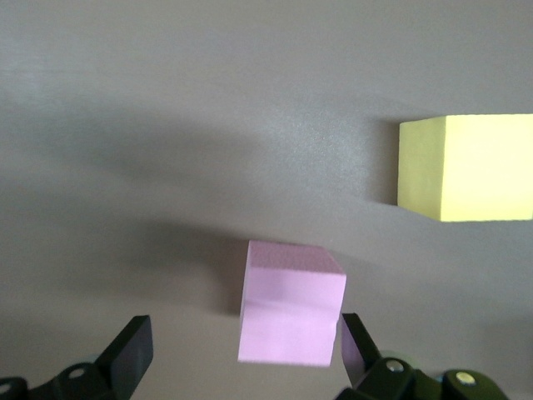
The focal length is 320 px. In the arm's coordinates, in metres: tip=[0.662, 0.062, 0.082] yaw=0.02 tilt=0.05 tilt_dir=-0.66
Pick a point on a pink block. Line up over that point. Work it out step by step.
Pink block: pixel (291, 303)
Spot straight below the gripper: (248, 292)
Error right in the picture ≈ 0.027 m
Error up in the picture ≈ -0.009 m
Picture right, in the arm's axes = (cos(yaw), sin(yaw)) = (cos(0.02), sin(0.02)) = (1.000, 0.020)
Picture up, in the arm's axes = (-sin(yaw), cos(yaw)) = (-0.020, 1.000)
Move = error right × picture right + error up × picture up = 0.027 × (1.000, 0.020) + (-0.009) × (-0.020, 1.000) = (0.027, -0.008) m
New position = tip + move = (0.662, 0.062) + (0.027, -0.008) = (0.689, 0.054) m
Distance to move = √(0.027² + (-0.008)²) = 0.028 m
Lined up already (within 0.02 m)? 0.028 ≥ 0.02, so no
